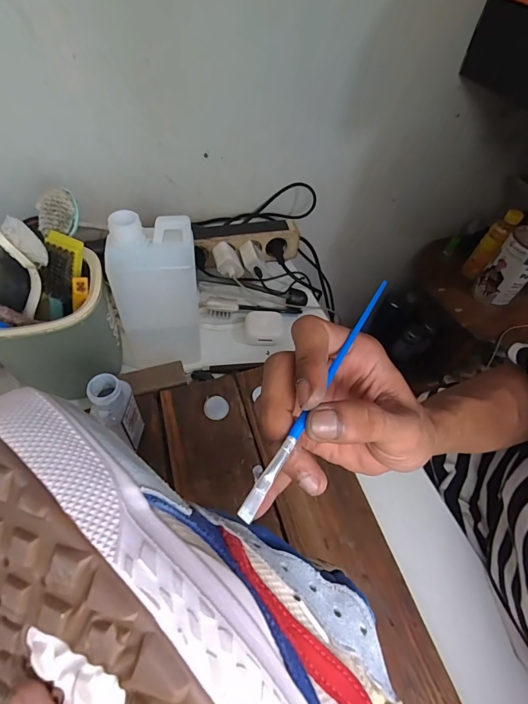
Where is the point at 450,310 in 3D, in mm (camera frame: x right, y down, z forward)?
(434, -100, 873)

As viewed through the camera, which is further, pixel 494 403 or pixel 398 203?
pixel 398 203

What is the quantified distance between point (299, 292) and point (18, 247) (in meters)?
0.369

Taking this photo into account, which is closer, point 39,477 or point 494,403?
point 39,477

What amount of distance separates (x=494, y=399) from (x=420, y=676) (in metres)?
0.227

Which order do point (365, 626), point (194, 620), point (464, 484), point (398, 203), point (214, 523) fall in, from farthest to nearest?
point (398, 203)
point (464, 484)
point (365, 626)
point (214, 523)
point (194, 620)

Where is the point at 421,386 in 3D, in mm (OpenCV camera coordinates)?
(521, 110, 1256)

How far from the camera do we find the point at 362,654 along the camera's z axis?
0.178 metres

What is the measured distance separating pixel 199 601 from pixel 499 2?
0.815 metres

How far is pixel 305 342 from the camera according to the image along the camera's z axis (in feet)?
0.646

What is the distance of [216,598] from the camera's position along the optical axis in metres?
0.113

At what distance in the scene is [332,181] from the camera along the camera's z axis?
2.901 ft

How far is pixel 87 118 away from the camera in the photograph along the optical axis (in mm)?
499

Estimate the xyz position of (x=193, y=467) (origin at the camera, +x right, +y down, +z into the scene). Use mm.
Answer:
(-72, 115, 392)

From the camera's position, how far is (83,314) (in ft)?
1.184

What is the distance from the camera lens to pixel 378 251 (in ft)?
3.405

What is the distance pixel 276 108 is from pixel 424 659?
0.849m

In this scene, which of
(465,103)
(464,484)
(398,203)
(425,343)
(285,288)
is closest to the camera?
(464,484)

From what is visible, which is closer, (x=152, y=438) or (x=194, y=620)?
(x=194, y=620)

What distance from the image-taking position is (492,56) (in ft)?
1.933

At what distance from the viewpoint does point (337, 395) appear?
0.777 feet

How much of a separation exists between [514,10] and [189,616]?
0.805m

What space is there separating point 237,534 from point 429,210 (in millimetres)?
1000
